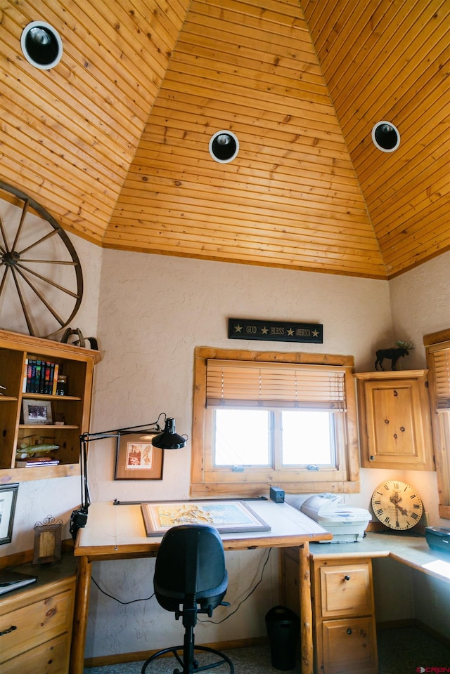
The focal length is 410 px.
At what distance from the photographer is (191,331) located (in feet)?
12.2

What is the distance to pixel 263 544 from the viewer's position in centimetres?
252

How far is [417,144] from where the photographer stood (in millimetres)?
3139

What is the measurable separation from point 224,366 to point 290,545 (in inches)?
62.9

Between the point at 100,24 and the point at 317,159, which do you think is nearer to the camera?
the point at 100,24

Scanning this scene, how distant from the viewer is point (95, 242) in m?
3.62

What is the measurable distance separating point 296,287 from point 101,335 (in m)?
1.93

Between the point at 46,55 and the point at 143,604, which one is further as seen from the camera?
the point at 143,604

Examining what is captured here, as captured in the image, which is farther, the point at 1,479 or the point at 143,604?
the point at 143,604

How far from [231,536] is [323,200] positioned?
291 cm

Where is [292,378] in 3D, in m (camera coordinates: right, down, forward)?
(0.64, 0.40, 3.86)

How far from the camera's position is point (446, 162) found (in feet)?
10.1

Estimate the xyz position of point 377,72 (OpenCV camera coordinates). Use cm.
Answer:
(109, -188, 288)

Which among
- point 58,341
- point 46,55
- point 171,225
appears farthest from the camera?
point 171,225

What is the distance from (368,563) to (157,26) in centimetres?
401

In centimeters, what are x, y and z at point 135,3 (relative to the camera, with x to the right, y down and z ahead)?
(-56, -210, 255)

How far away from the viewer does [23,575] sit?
2551 mm

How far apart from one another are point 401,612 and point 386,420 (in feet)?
5.56

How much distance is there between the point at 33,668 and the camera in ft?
7.75

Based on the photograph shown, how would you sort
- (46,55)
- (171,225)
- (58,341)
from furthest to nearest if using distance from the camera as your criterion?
1. (171,225)
2. (58,341)
3. (46,55)

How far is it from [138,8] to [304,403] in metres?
3.27

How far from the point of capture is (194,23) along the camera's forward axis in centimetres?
277

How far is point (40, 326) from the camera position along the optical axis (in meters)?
3.11
